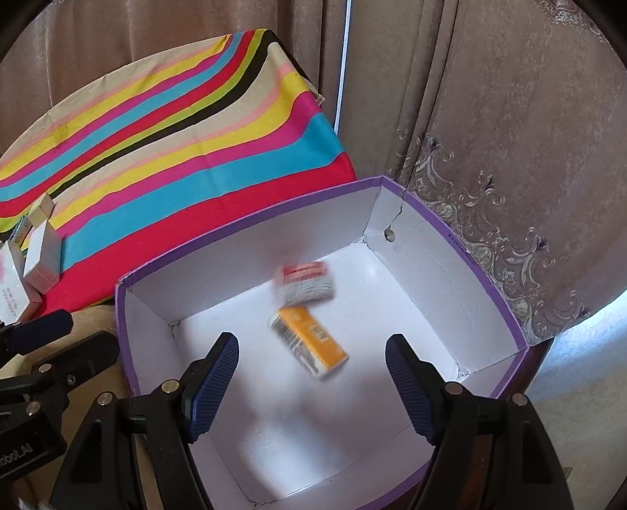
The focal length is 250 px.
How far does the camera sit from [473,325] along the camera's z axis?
216 millimetres

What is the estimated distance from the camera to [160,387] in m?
0.07

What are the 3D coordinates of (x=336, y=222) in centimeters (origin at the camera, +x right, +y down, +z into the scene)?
(2.6, -3.8, 28.8)

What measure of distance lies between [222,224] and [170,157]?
183 millimetres

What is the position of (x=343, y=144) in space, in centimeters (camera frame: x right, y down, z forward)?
(10.7, -39.2, 82.2)

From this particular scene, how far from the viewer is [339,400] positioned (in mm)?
227

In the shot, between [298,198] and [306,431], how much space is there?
23.0cm

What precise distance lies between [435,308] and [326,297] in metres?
0.13

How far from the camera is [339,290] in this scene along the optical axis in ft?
1.00

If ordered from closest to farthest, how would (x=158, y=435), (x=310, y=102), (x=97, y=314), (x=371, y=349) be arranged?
(x=158, y=435) → (x=97, y=314) → (x=371, y=349) → (x=310, y=102)

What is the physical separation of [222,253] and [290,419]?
0.18 m

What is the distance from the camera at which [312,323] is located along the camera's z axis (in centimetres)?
26.0

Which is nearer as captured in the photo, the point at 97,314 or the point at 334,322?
the point at 97,314

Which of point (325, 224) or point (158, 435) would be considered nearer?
point (158, 435)

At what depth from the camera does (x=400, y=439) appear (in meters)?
0.19

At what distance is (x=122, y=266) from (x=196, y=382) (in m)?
0.19

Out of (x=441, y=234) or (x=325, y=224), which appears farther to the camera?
(x=325, y=224)

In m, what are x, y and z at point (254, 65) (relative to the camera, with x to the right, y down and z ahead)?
(-0.099, -0.330, 0.334)

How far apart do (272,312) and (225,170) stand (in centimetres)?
17.9

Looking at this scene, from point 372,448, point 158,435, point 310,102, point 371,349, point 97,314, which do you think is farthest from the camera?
point 310,102

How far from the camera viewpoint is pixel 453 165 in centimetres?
74.7

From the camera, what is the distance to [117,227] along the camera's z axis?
0.22 m

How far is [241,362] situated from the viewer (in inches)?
9.62
